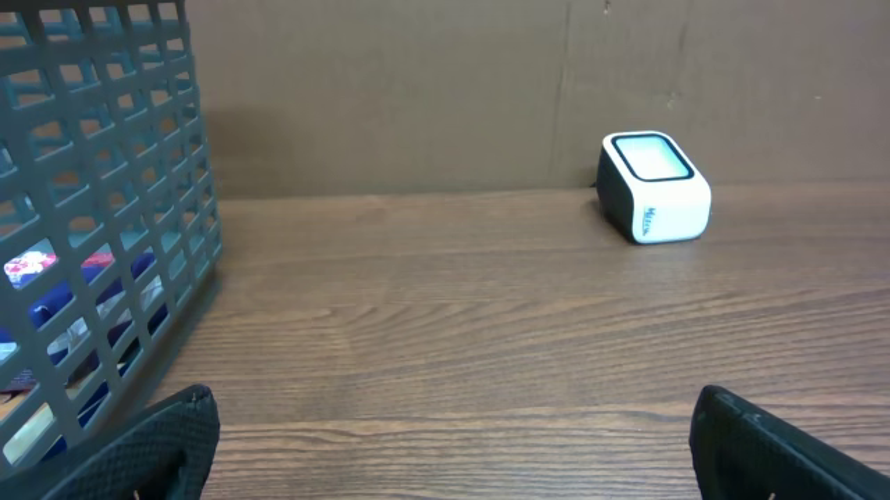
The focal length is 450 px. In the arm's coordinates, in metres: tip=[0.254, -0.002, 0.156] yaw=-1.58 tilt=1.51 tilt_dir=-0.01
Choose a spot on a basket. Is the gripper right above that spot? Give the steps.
Basket: at (109, 217)
Going straight down, the gripper lands: below the image
Gap right in the image ≈ -0.189 m
Gap up in the image ≈ 0.159 m
Image right, in the arm's axes = (cos(yaw), sin(yaw)) = (cos(-1.58), sin(-1.58)) = (-0.009, -1.000)
Image up, in the arm's axes = (-sin(yaw), cos(yaw)) = (1.000, -0.009)
Move = gap right × image right + gap up × image up = -0.189 × (-0.009, -1.000) + 0.159 × (1.000, -0.009) = (0.161, 0.188) m
New position = tip + move = (0.254, -0.002) + (0.161, 0.188) = (0.415, 0.186) m
Distance to move = √(0.161² + 0.188²) = 0.248 m
Lined up (within 0.02 m)? 0.248 ≥ 0.02, so no
